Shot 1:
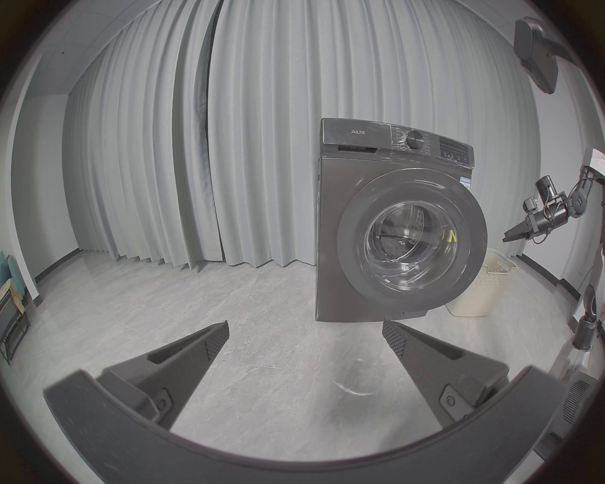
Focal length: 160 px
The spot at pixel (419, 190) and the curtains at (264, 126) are 0.918 m apart.
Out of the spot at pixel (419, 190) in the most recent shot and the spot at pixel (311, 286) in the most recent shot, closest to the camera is the spot at pixel (419, 190) in the most recent shot.
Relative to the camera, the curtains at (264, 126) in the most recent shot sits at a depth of 0.871 m.
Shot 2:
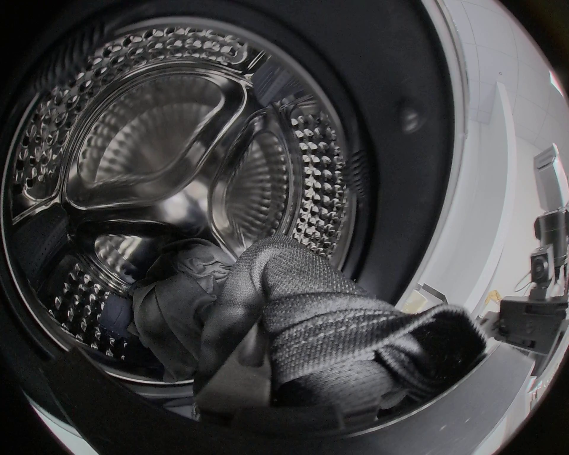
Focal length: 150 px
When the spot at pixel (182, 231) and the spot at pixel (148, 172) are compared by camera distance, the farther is the spot at pixel (182, 231).
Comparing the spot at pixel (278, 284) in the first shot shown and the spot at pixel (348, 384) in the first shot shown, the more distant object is the spot at pixel (278, 284) in the first shot shown.
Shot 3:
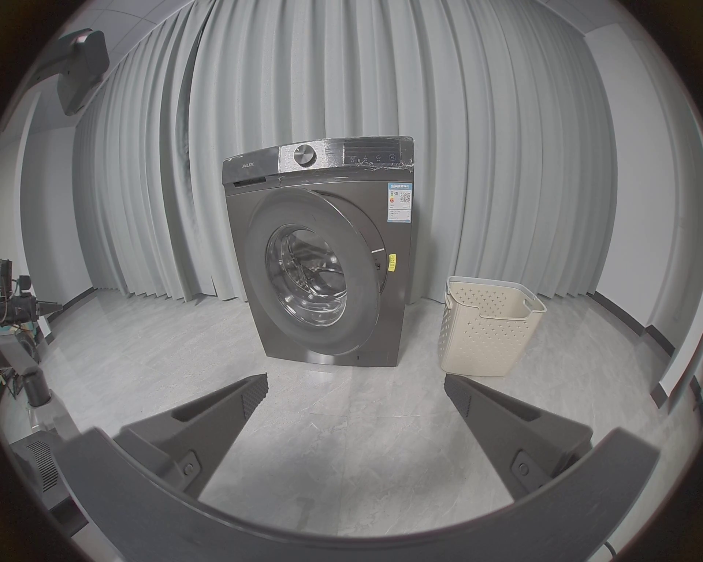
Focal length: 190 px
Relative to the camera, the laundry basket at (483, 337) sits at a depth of 0.600 m.
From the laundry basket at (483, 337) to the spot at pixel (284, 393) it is 0.795 m.
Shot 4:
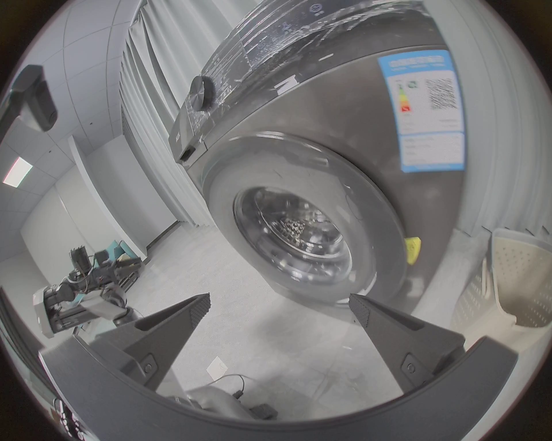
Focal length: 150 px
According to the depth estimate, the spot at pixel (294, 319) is 0.605 m from the camera.
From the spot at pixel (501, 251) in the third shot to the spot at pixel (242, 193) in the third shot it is 1.427 m.
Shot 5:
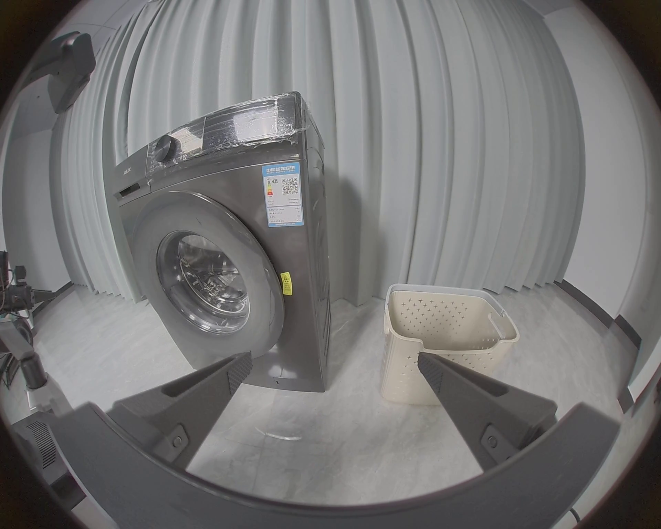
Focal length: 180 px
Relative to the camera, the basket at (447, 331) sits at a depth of 0.603 m.
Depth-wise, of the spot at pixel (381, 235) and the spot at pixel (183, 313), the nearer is the spot at pixel (183, 313).
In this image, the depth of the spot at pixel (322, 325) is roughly 0.499 m.
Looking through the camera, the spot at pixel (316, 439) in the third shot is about 0.498 m away.
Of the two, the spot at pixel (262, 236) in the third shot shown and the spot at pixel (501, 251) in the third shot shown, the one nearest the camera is the spot at pixel (262, 236) in the third shot shown.
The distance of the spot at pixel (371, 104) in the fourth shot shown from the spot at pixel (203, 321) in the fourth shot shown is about 1.146 m.
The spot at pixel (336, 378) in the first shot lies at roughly 0.497 m from the camera.
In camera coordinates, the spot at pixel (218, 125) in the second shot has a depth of 0.222 m.
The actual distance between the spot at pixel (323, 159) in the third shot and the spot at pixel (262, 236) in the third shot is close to 0.284 m.
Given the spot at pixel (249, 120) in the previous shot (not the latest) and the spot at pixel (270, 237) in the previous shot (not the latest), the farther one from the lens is the spot at pixel (270, 237) in the previous shot (not the latest).
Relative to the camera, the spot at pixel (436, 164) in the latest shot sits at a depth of 0.717 m.
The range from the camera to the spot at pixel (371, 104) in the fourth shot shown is 0.098 m.
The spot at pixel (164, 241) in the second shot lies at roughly 0.242 m from the camera.
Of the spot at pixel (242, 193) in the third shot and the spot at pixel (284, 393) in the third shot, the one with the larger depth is the spot at pixel (284, 393) in the third shot.
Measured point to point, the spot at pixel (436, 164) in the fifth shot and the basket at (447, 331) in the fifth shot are 0.755 m apart.
